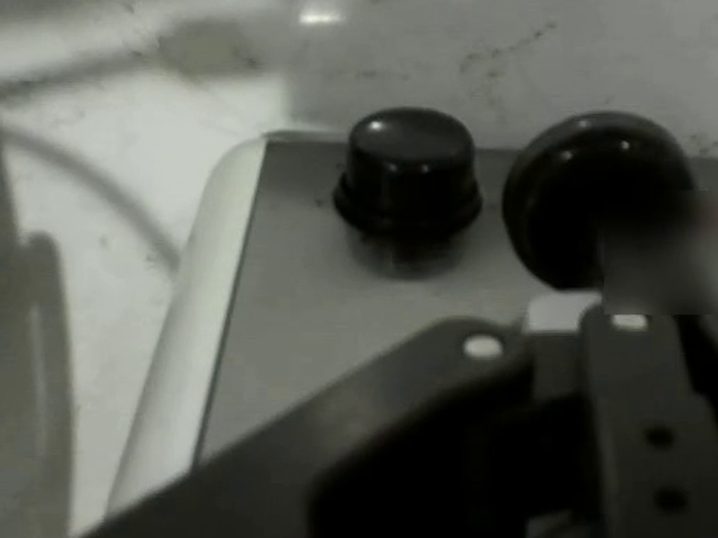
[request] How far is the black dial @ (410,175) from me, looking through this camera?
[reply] 19.6 centimetres
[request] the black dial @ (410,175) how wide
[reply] 2.7 centimetres
